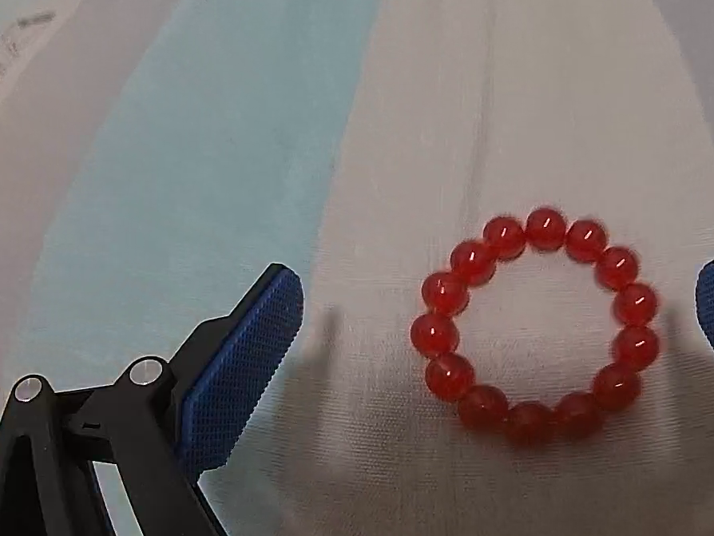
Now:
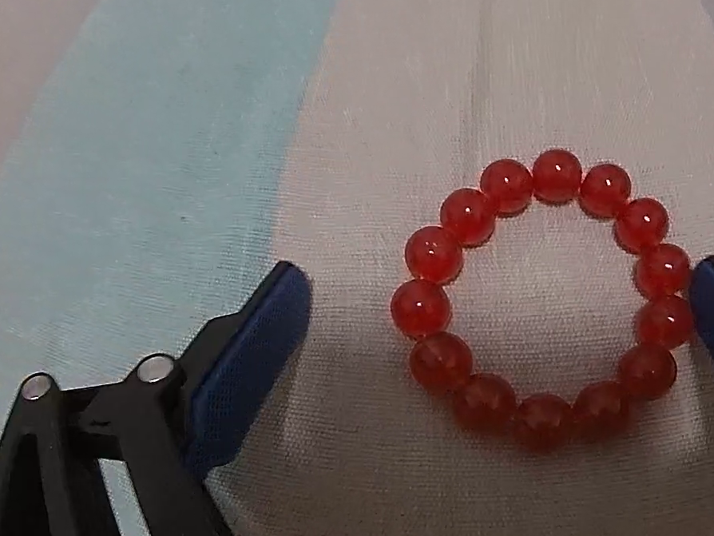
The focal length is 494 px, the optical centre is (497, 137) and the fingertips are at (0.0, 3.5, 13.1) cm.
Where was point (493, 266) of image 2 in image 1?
[493, 300]
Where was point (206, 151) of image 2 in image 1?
[250, 208]
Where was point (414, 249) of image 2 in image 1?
[428, 288]
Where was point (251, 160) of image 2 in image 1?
[291, 217]
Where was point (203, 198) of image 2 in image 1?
[250, 248]
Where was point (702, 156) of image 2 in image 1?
[673, 205]
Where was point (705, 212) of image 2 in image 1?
[673, 254]
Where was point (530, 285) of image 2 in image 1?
[523, 315]
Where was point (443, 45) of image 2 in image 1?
[452, 114]
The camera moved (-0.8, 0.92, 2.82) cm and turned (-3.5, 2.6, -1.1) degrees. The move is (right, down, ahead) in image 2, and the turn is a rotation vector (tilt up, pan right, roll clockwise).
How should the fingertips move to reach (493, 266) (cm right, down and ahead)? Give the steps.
In image 1: (493, 300)
Lens distortion: small
Without the rotation = (493, 300) rotated by (3.5, -2.6, 1.1) degrees = (468, 267)
Shift in x = 468 − 493 = -25 px
Pixels from centre = 468 − 497 = -29 px
Depth = (focal length × move right − pixels from centre × move ahead) ÷ shift = (494 × (-0.8) − (-29) × 2.82) ÷ (-25) = (-395.2 − (-81.78)) ÷ (-25) = -313.42 ÷ (-25) = 12.5 cm
Right of the camera = (x − centre x) × depth ÷ focal length = (493 − 497) × 12.5 ÷ 494 = -0.1 cm
Down from the camera = (y − centre y) × depth ÷ focal length = (266 − 137) × 12.5 ÷ 494 = 3.3 cm
Offset = (right, down, depth) − fingertips = (-0.1, 3.3, 12.5) − (0.0, 3.5, 13.1) = (-0.1, -0.2, -0.6) cm
Between the fingers? yes
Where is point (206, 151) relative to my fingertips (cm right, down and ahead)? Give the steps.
In image 1: (250, 208)
Lens distortion: too large to triangulate
Depth ≈ 13.9 cm
Right of the camera ≈ -9.4 cm
Down from the camera ≈ 0.4 cm
Offset = (right, down, depth) − fingertips = (-9.4, 0.4, 13.9) − (0.0, 3.5, 13.1) = (-9.4, -3.1, 0.8) cm
Between the fingers? no
